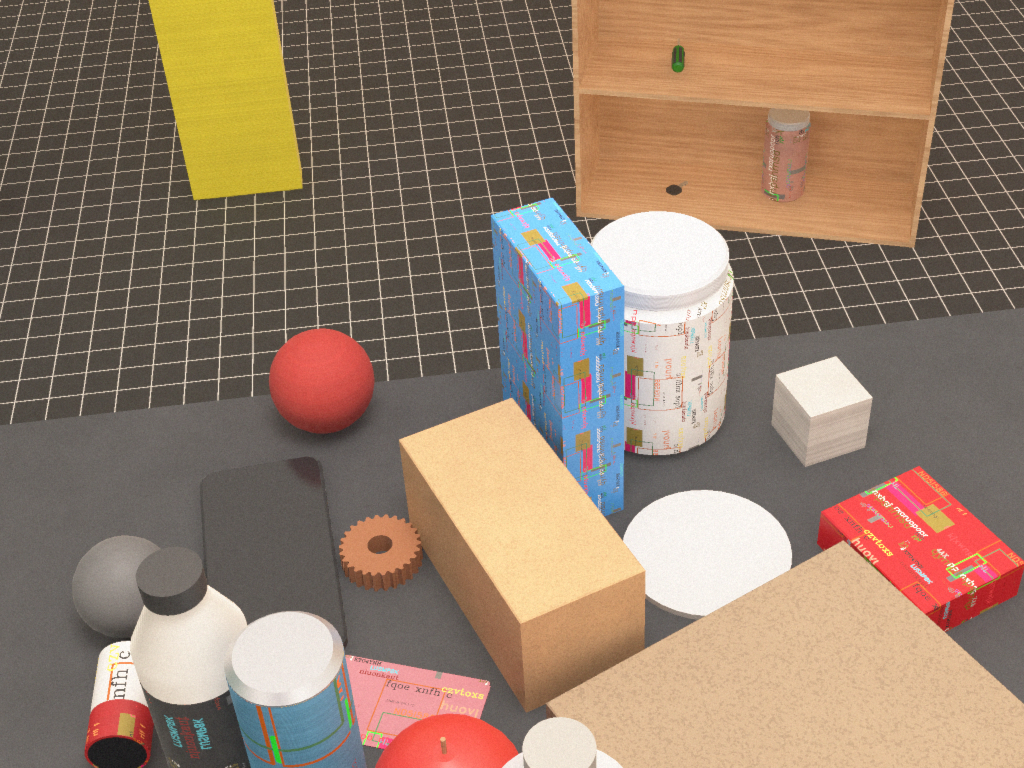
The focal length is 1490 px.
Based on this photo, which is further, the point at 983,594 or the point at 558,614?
the point at 983,594

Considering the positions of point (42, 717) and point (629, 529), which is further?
point (629, 529)

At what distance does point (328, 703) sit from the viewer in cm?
65.7

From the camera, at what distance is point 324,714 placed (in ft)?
2.160

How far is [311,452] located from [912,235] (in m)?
1.646

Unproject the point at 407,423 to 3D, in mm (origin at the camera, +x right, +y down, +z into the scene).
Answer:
(-68, 26, 966)

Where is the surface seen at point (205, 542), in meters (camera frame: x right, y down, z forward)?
(-0.182, 0.094, 0.884)

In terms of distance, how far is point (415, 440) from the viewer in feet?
2.770

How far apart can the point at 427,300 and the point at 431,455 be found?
5.012ft

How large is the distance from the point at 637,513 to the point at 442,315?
144.7 cm

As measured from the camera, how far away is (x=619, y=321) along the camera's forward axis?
800 mm

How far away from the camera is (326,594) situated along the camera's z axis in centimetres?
84.9

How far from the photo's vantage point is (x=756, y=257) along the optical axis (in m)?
2.394

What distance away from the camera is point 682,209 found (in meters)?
2.488

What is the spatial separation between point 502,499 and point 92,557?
0.227 m

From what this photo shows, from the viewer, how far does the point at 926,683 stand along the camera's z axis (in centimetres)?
75.2
